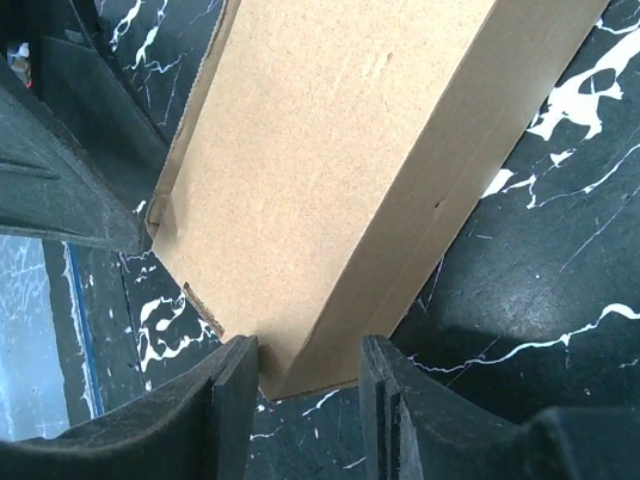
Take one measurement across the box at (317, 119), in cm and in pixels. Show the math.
Actual span ≈ 10.3 cm
Edge pixels: (220, 55), (467, 217)
Span in pixels = √((467 − 220)² + (217 − 55)²) = 295 px
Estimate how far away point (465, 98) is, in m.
0.117
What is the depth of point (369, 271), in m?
0.138
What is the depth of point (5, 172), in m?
0.156
